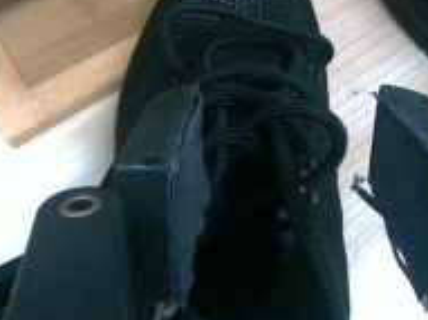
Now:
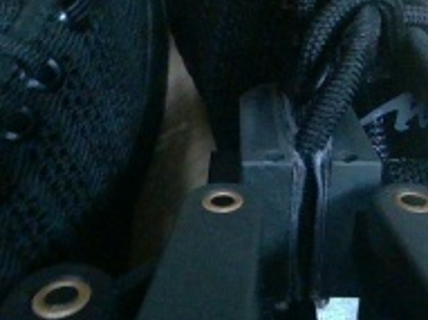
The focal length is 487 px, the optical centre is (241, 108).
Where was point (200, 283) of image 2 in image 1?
on the gripper
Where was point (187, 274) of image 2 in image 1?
on the gripper
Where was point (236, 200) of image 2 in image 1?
on the gripper
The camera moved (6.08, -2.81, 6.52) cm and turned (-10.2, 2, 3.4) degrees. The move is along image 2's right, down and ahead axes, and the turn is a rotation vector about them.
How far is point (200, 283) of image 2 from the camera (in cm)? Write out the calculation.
In image 1: it moves with the camera, so can't triangulate
Depth by eye ~ 5.8 cm
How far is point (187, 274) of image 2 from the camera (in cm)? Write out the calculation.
In image 1: it moves with the camera, so can't triangulate
Depth by eye ~ 6.0 cm
